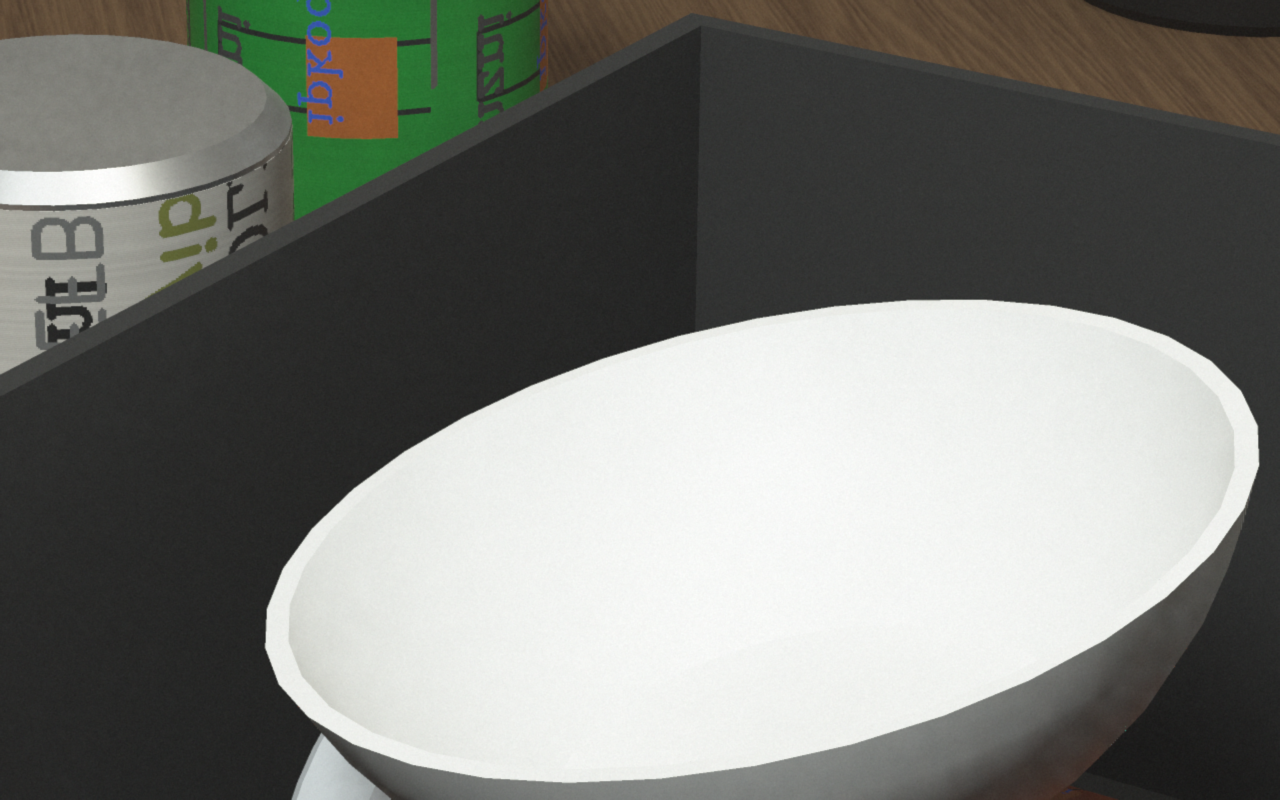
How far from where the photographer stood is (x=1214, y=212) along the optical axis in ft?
2.240

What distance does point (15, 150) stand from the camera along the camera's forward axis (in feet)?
2.271

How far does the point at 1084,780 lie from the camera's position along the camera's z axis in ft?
2.394

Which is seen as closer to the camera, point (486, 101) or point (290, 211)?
point (290, 211)

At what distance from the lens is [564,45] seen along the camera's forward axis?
107.7cm

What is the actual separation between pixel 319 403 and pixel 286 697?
0.046m

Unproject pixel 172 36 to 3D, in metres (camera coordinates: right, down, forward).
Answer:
(-0.115, -0.090, 1.080)

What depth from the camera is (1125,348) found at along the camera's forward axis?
0.586 meters

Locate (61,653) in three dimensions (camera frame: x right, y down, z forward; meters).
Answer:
(-0.080, 0.035, 0.604)

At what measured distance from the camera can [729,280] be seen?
2.416ft

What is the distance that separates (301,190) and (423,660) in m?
0.322

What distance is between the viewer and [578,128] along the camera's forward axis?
0.695 m

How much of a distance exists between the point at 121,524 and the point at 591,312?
4.89 inches

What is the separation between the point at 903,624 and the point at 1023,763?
8.6 centimetres

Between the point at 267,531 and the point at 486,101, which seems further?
the point at 486,101

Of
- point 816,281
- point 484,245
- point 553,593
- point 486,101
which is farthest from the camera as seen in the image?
point 486,101

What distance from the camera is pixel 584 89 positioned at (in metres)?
0.693

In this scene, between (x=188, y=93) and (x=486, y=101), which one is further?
(x=486, y=101)

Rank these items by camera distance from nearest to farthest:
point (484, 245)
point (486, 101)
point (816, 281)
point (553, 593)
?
point (553, 593), point (484, 245), point (816, 281), point (486, 101)

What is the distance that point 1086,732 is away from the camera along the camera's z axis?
522mm

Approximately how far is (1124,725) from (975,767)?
3.0 cm

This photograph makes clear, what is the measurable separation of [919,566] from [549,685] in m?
0.054

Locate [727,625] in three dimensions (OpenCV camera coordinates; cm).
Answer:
(1.2, 3.1, 60.7)
